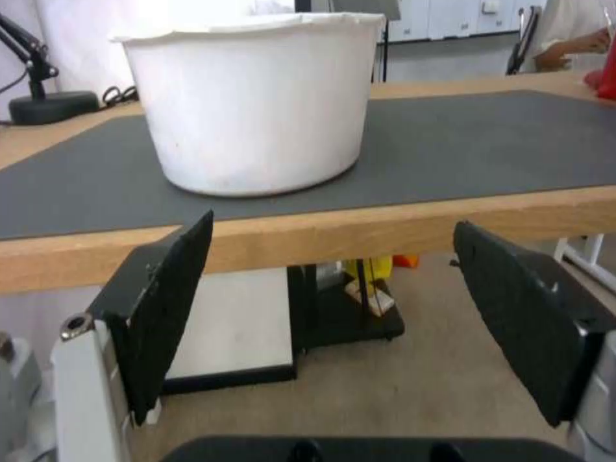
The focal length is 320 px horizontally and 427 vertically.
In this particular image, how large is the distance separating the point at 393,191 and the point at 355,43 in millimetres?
93

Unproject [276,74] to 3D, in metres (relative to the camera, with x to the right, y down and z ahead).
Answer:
(-0.021, -0.080, 0.216)

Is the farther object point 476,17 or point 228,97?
point 476,17

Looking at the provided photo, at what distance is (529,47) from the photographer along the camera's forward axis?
1.879 m

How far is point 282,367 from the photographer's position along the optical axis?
112.5cm

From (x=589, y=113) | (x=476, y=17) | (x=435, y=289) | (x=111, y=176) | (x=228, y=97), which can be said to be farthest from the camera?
(x=476, y=17)

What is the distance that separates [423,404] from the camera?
105.7 centimetres

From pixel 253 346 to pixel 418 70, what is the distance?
2627mm

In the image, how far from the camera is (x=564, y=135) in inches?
14.24

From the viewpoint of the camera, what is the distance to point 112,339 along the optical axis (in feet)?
0.257

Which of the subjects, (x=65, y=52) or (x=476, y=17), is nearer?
(x=65, y=52)

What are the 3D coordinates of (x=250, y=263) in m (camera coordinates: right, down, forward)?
(-0.041, 0.017, 0.230)

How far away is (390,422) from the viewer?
1.013m

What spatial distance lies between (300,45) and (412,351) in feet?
3.893

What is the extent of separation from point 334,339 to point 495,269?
1164 millimetres

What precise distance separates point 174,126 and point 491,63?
3497 millimetres

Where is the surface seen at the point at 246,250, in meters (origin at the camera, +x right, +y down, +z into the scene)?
(-0.044, 0.011, 0.227)

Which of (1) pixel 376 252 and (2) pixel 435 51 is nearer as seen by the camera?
(1) pixel 376 252

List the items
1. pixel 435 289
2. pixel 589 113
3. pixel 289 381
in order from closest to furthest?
pixel 589 113 < pixel 289 381 < pixel 435 289

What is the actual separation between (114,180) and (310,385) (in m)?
0.954

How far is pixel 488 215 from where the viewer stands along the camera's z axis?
236 mm

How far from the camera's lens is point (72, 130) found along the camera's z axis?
50.0 centimetres

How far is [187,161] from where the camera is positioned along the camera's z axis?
0.818 feet
